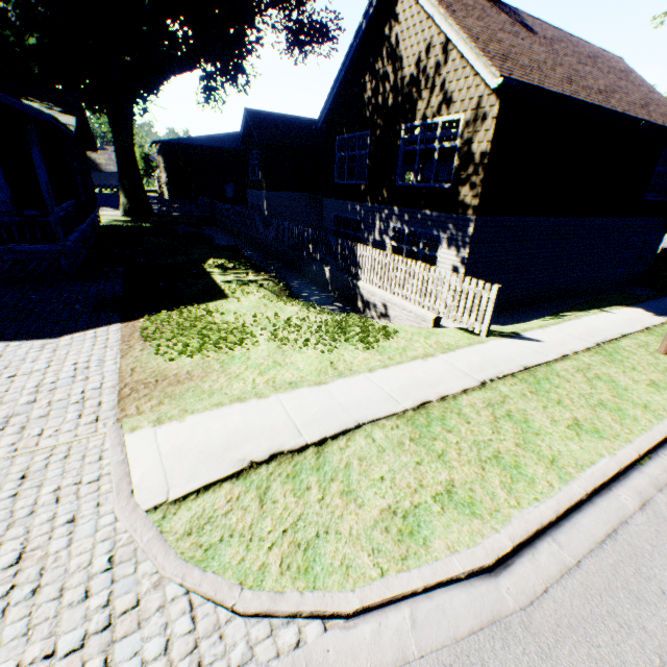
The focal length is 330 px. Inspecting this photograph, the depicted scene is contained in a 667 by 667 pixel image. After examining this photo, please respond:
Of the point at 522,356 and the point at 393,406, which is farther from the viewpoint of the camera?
the point at 522,356

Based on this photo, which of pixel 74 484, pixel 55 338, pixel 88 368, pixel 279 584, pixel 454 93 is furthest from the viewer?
pixel 454 93

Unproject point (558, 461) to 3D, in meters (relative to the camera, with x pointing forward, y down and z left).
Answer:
(4.25, 1.63, -2.86)

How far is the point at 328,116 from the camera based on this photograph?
54.4 ft

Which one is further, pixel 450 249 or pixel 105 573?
pixel 450 249

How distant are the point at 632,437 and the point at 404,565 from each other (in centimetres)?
408

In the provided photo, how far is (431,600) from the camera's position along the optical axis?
2.80 metres

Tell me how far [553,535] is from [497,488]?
0.63 meters

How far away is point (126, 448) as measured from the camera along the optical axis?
13.4ft

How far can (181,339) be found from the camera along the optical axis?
7.17 meters

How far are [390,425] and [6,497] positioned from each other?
14.4 ft

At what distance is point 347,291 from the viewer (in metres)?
12.9

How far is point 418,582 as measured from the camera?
286 centimetres

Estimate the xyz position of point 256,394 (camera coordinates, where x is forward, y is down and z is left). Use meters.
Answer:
(5.25, 0.96, 1.21)

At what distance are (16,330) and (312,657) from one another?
8455 millimetres

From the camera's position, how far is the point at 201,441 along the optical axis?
427 cm

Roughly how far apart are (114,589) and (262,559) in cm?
119

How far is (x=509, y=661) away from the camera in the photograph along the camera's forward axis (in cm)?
247

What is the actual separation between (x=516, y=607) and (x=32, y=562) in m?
4.16

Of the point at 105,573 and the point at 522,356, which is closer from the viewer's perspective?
the point at 105,573

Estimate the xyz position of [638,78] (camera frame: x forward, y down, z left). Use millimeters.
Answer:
(17125, -13085, -15653)

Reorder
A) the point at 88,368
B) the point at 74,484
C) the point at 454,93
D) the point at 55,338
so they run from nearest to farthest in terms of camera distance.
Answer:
the point at 74,484, the point at 88,368, the point at 55,338, the point at 454,93

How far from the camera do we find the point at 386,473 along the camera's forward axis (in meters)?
3.92
